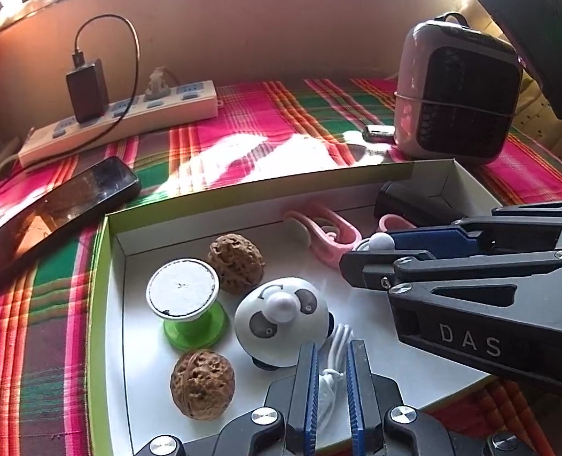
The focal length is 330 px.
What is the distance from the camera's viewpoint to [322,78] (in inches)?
18.83

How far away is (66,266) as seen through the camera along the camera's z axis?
195mm

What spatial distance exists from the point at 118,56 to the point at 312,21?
298 mm

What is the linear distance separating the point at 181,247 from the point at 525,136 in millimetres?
483

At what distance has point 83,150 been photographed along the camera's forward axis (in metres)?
0.32

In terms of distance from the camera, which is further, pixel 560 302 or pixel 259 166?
pixel 259 166

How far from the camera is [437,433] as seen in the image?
60mm

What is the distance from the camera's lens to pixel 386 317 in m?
0.16

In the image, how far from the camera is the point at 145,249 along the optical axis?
0.20 m

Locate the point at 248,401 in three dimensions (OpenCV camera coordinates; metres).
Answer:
(-0.017, 0.076, 0.131)

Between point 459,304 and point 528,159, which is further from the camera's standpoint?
point 528,159

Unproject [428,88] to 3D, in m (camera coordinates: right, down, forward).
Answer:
(0.114, -0.118, 0.232)

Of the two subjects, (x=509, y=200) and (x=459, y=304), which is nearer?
(x=459, y=304)

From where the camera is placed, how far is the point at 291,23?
0.44 m

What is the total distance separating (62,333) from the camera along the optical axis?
0.16 metres

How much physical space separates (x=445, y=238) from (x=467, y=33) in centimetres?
19.3

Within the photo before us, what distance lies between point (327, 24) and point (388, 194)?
15.42 inches
